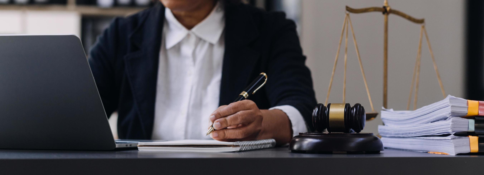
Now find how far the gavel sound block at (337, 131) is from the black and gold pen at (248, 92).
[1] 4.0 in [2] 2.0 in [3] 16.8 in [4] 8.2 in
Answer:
4
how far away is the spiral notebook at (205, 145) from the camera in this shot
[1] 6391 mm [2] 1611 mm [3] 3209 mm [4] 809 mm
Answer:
4
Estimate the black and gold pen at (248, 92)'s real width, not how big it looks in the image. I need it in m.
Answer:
0.013 m.
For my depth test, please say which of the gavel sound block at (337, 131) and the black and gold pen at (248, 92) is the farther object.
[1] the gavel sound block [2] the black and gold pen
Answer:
2
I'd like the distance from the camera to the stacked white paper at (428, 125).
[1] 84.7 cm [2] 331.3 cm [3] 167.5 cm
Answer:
1
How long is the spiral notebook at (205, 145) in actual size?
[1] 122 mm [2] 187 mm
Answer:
2
